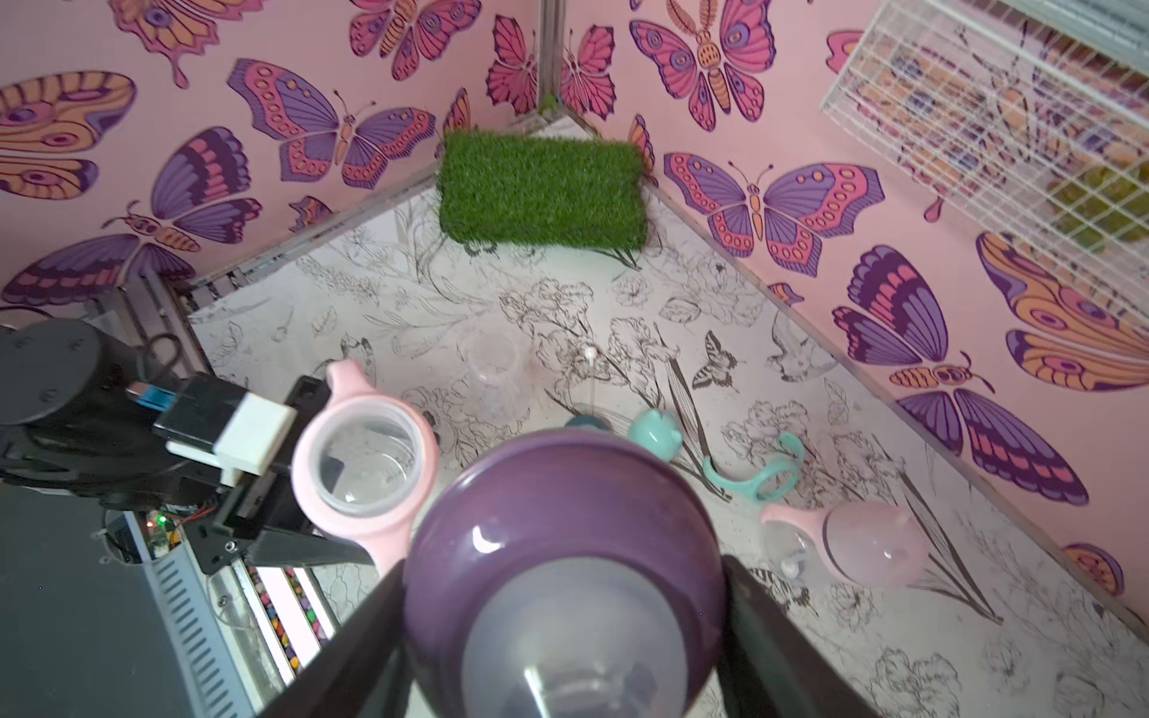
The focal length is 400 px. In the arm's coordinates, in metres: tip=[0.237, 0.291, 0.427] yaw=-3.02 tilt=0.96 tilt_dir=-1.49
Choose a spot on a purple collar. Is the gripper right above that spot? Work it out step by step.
Purple collar: pixel (559, 498)
Where the gripper would land: (566, 582)
Gap right in the picture: about -0.004 m
Gap up in the picture: about 0.012 m
Picture right, in the arm's axes = (cos(yaw), sin(yaw)) = (cos(-3.02), sin(-3.02)) = (-0.993, -0.121)
Picture up, in the arm's axes = (-sin(yaw), cos(yaw)) = (0.121, -0.993)
Move = gap right * picture right + gap up * picture up = -0.004 * (-0.993, -0.121) + 0.012 * (0.121, -0.993) = (0.005, -0.011) m
New position = tip + move = (0.237, 0.291) + (0.005, -0.011) = (0.242, 0.280) m
Length of the move = sqrt(0.005^2 + (-0.011)^2) = 0.012 m
Lined up (within 0.02 m)? 0.012 < 0.02, so yes
